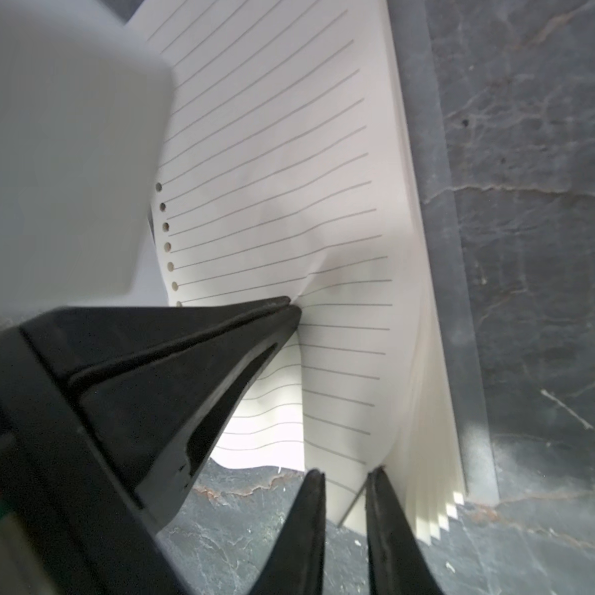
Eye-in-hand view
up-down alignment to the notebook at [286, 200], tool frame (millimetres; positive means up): 59
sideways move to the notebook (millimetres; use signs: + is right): -24
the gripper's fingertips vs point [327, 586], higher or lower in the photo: higher
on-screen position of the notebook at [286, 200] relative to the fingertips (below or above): above
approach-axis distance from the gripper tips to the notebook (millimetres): 71
